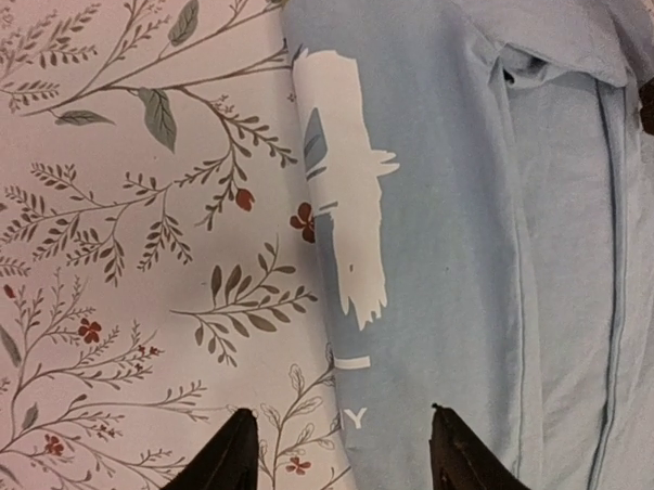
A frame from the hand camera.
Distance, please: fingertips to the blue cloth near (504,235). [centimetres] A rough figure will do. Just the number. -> 12
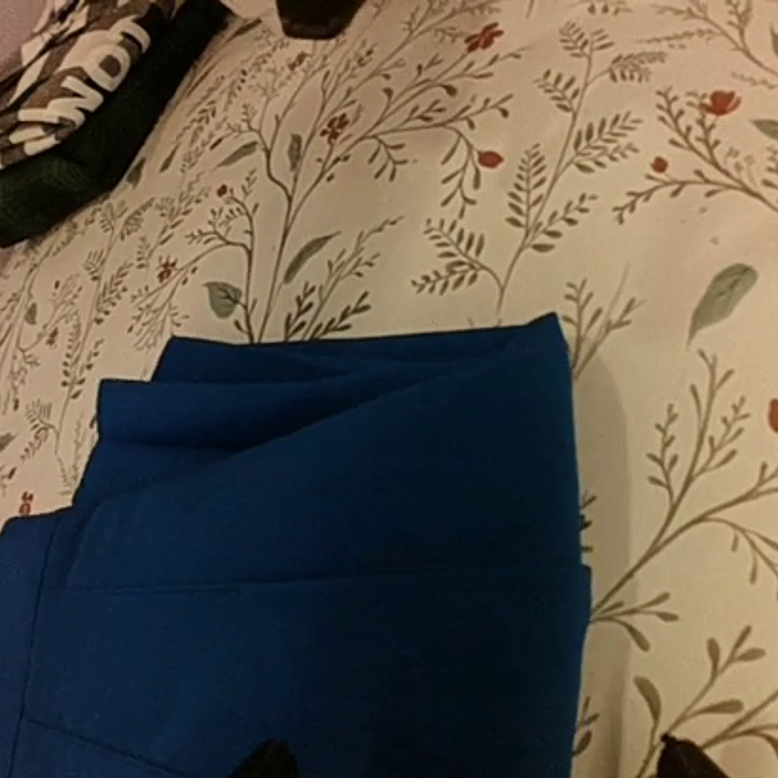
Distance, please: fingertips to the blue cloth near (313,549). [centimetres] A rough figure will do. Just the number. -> 6
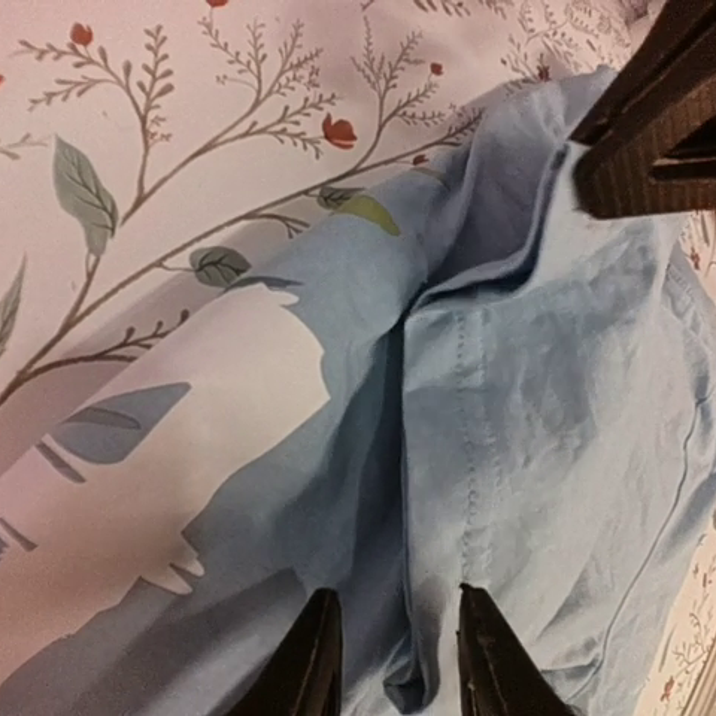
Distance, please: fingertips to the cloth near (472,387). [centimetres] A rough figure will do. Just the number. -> 6
